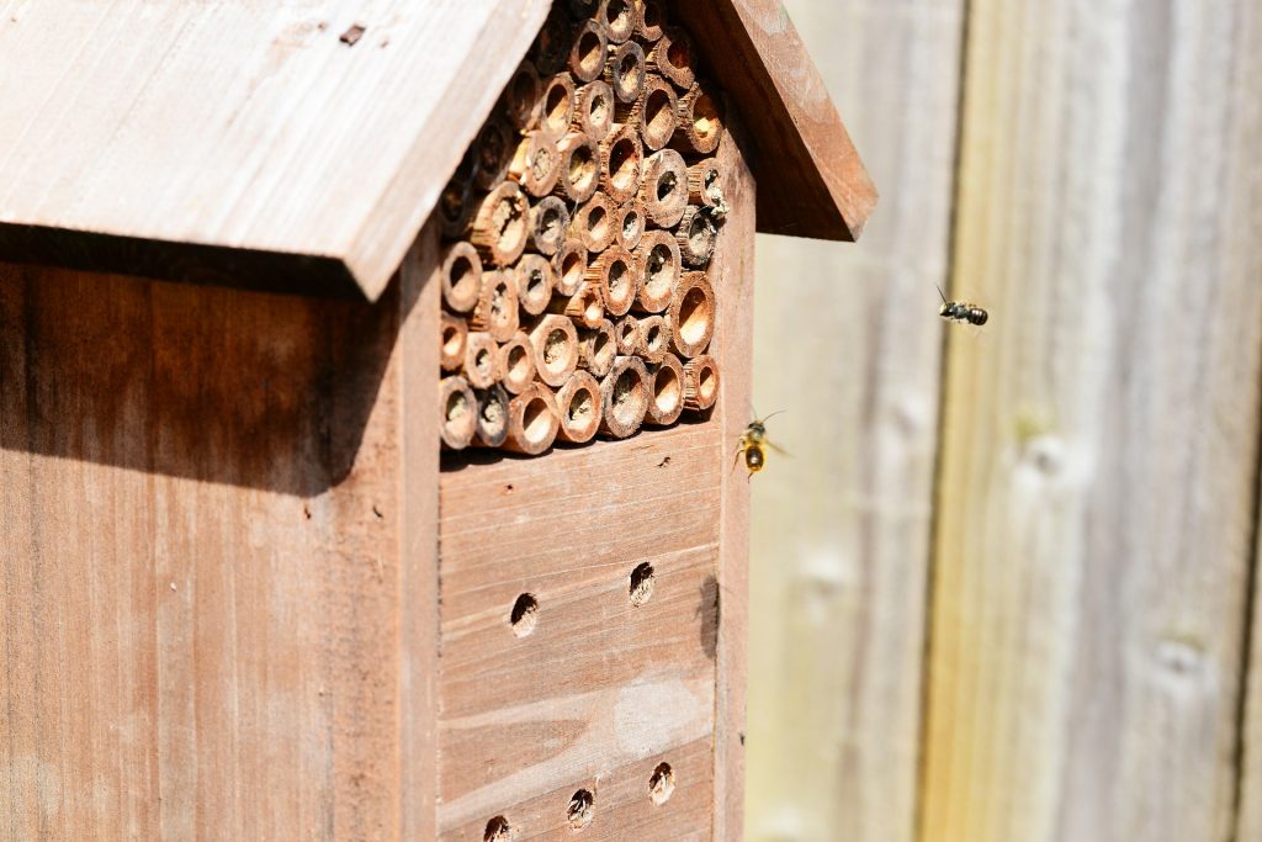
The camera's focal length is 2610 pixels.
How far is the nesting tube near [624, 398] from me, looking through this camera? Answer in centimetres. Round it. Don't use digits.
forty-eight centimetres
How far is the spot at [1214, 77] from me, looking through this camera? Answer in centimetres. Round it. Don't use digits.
sixty-two centimetres
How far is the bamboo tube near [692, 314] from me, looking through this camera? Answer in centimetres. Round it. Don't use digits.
fifty centimetres
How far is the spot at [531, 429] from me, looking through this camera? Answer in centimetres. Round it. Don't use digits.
forty-six centimetres
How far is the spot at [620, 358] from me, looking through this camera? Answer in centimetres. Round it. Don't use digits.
forty-eight centimetres
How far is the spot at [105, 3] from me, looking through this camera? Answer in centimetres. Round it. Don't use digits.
forty-four centimetres
